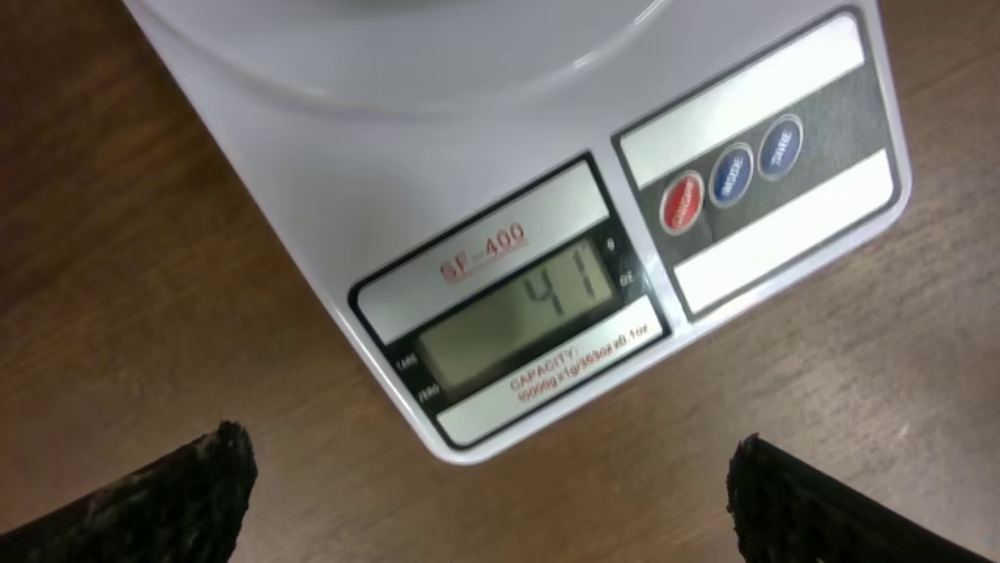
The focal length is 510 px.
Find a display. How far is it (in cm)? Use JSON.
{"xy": [550, 296], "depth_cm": 13.0}
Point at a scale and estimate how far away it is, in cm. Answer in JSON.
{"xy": [553, 174], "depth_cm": 12.1}
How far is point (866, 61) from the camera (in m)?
0.125
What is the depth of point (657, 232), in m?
0.130
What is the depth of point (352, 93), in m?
0.102
